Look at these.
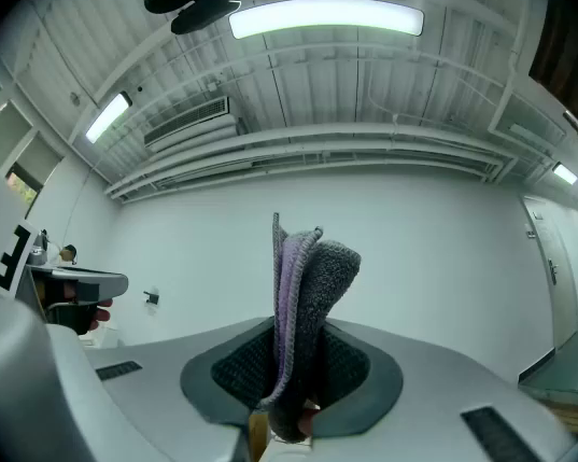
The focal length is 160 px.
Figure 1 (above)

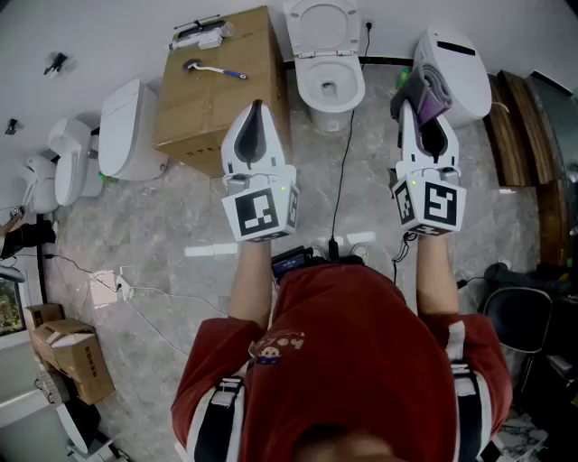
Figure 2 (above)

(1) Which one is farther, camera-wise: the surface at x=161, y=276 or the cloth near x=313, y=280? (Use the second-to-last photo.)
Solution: The surface at x=161, y=276
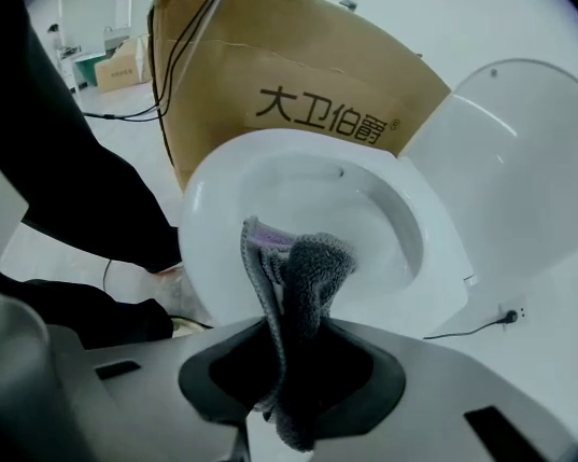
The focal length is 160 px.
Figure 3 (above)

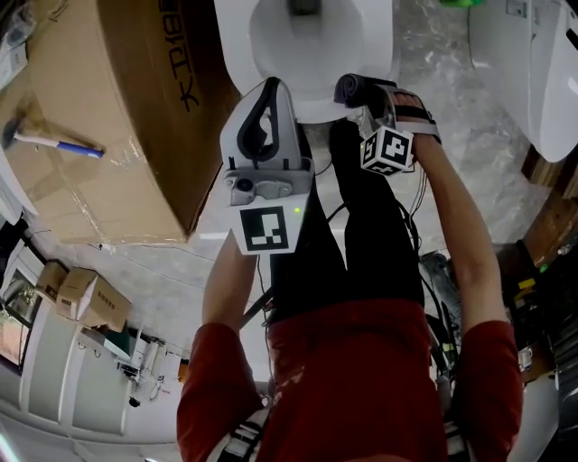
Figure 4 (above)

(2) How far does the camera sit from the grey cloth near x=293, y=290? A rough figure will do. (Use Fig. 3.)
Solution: 9 cm
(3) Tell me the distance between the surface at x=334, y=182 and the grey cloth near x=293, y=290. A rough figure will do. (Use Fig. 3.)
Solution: 31 cm
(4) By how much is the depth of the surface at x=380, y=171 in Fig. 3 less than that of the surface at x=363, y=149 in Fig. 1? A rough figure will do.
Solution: 112 cm
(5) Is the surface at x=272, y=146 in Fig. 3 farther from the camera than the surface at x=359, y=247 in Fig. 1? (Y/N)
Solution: N
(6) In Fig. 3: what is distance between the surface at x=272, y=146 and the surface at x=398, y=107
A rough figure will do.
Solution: 37 cm
